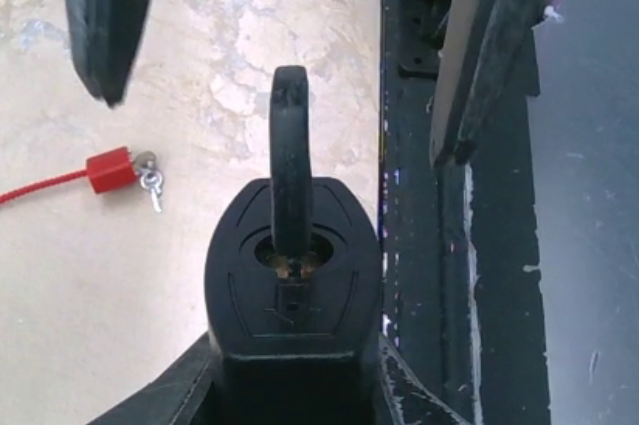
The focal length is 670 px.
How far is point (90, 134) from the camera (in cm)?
50.1
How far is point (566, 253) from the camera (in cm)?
47.5
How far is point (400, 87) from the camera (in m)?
0.53
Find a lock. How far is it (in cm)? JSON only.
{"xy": [290, 276], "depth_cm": 10.4}
